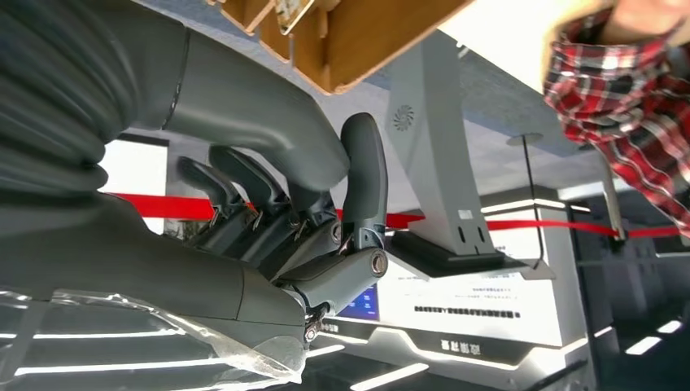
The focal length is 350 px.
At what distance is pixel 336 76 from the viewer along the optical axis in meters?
0.221

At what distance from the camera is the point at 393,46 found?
7.31 inches

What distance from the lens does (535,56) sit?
1.430 feet

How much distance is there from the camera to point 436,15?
0.166m

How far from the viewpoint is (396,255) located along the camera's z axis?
1005mm
